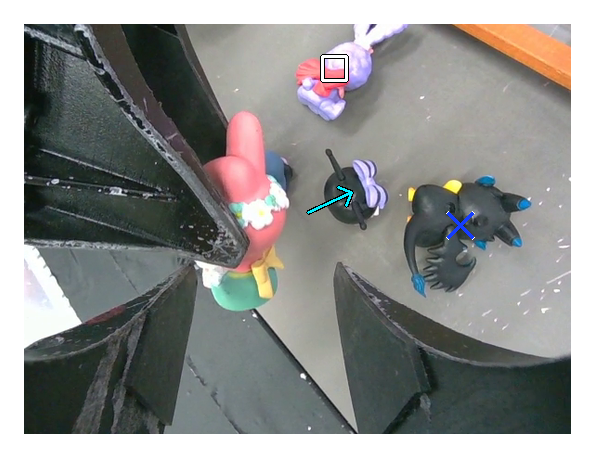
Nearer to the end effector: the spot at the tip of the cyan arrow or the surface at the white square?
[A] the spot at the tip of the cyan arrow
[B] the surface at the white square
[A] the spot at the tip of the cyan arrow
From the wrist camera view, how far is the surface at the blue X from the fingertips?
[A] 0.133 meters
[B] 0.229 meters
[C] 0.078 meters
[A] 0.133 meters
